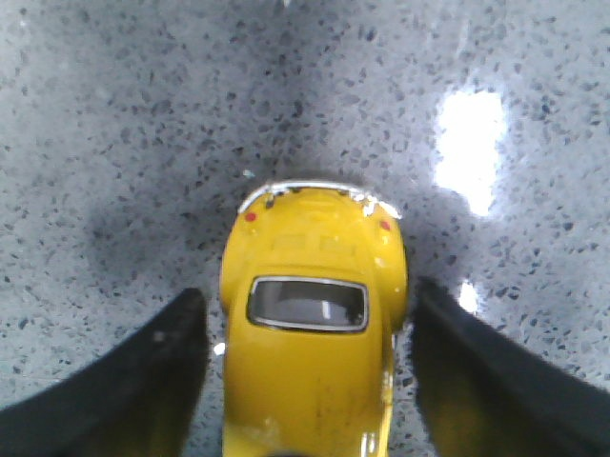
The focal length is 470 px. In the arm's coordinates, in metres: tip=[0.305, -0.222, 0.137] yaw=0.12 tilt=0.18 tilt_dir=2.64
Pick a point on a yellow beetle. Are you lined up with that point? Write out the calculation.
Yellow beetle: at (315, 271)
Going straight down, the gripper lands at: (304, 342)
Offset right in the picture ≈ 0.004 m
Offset up in the picture ≈ 0.025 m
Picture right, in the arm's axes = (cos(yaw), sin(yaw)) = (cos(0.12), sin(0.12)) = (0.993, 0.120)
Picture up, in the arm's axes = (-sin(yaw), cos(yaw)) = (-0.120, 0.993)
Move = offset right × picture right + offset up × picture up = 0.004 × (0.993, 0.120) + 0.025 × (-0.120, 0.993) = (0.001, 0.025) m
Goal = tip + move = (0.305, -0.222) + (0.001, 0.025) = (0.306, -0.197) m
Length of the move = √(0.001² + 0.025²) = 0.025 m
Lined up (within 0.02 m)? 0.025 ≥ 0.02, so no
